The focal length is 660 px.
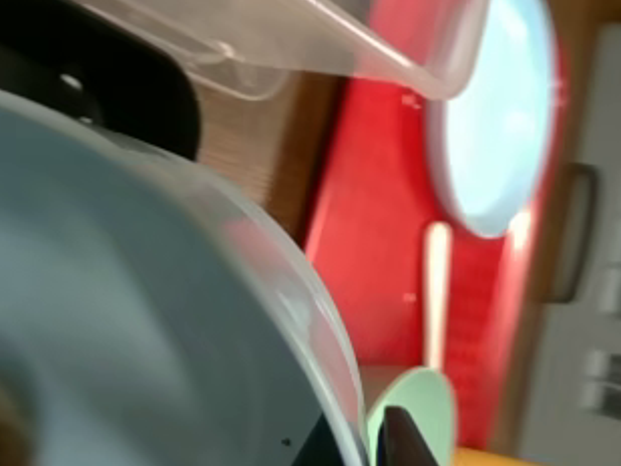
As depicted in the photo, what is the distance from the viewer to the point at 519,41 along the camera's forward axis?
48.1 centimetres

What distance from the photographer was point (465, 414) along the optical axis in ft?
1.707

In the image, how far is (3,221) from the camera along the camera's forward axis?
0.116 m

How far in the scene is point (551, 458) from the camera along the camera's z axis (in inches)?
24.92

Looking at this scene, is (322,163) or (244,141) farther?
(322,163)

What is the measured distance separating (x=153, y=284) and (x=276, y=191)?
0.196m

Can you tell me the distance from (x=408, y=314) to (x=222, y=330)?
1.054 feet

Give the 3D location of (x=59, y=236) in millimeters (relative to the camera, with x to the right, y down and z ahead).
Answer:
(-43, 0, 117)

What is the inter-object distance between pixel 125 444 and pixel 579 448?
1.970ft

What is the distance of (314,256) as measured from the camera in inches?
13.09

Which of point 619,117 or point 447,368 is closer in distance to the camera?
point 447,368

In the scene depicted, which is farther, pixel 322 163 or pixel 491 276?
pixel 491 276

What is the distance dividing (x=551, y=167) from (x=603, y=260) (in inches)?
4.65

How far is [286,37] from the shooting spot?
0.199 metres

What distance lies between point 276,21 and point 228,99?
96mm

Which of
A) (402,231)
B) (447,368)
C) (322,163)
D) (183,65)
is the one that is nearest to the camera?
(183,65)

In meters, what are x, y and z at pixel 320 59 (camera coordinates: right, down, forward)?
(0.004, -0.057, 0.213)

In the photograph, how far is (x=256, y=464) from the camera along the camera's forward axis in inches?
4.63

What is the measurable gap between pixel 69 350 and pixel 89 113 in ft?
0.417

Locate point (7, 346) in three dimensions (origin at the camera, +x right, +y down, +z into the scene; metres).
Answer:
(-0.056, 0.021, 0.126)

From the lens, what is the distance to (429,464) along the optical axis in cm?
7.4

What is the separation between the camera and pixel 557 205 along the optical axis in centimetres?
62.9

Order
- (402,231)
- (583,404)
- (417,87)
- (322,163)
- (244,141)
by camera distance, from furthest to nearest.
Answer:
(583,404) > (402,231) > (322,163) > (244,141) > (417,87)
